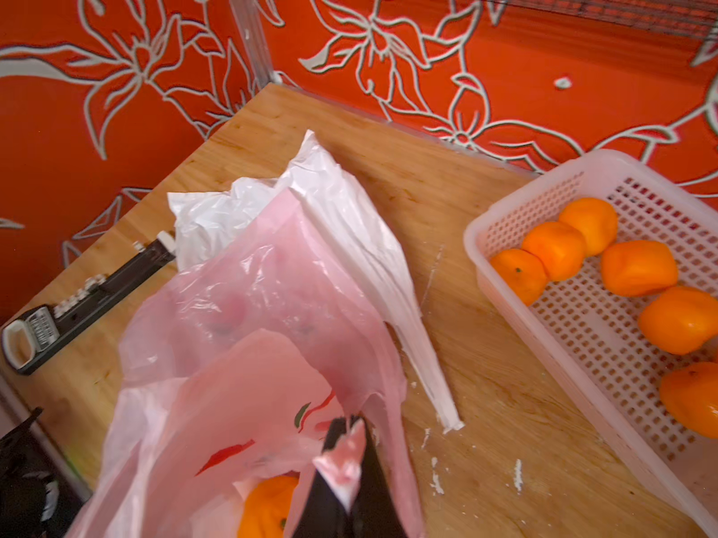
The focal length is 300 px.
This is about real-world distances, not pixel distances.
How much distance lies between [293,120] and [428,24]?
12.55 inches

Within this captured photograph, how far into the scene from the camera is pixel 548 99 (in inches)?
18.66

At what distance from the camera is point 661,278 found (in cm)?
37.2

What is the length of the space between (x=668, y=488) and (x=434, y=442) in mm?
196

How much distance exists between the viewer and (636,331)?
0.409 meters

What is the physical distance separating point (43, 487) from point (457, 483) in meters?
0.480

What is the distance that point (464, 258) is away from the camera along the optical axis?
0.477 metres

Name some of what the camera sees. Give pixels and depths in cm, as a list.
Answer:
- white bag (231, 214): 45.5 cm

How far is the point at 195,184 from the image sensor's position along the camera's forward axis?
0.585 metres

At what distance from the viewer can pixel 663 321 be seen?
35.7 cm

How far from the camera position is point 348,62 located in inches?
24.05

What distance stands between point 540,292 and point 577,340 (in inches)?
3.03

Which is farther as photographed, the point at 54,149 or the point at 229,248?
the point at 54,149

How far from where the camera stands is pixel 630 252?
38.6cm

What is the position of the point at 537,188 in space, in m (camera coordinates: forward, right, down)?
(0.400, 0.232, -0.098)

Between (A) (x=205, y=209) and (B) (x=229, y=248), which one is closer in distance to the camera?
(B) (x=229, y=248)

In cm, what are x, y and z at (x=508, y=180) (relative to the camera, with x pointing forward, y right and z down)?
(54.4, 26.5, -14.9)

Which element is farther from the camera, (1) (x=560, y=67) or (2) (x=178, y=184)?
(2) (x=178, y=184)
